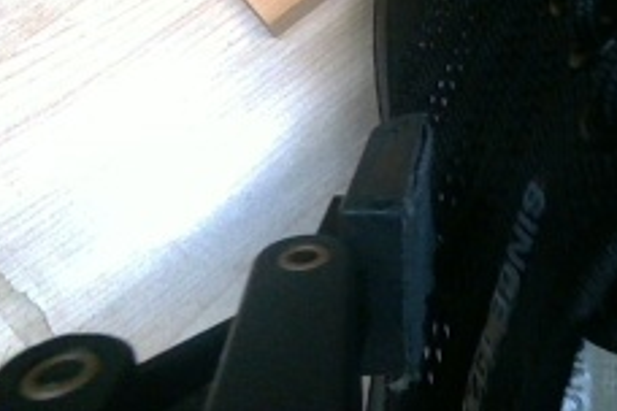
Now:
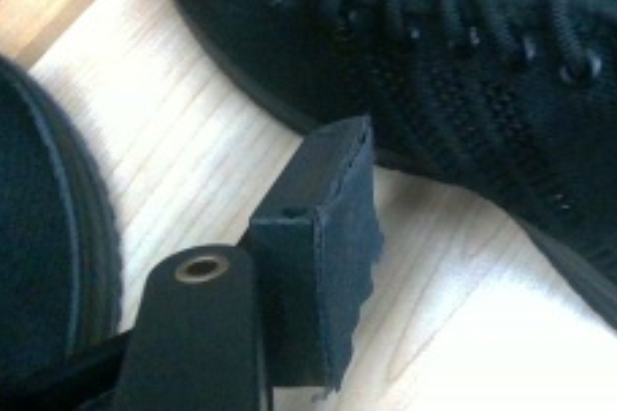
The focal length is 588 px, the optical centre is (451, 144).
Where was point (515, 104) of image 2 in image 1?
moved
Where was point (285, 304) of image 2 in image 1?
on the gripper
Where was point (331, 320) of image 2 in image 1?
on the gripper
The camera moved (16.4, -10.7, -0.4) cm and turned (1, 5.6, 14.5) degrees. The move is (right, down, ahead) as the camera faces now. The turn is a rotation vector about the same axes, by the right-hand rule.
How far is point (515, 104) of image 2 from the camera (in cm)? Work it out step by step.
In image 1: it moved, so can't triangulate
Depth by eye ~ 14.3 cm
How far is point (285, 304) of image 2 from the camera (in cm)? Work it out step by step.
In image 1: it moves with the camera, so can't triangulate
Depth by eye ~ 7.7 cm
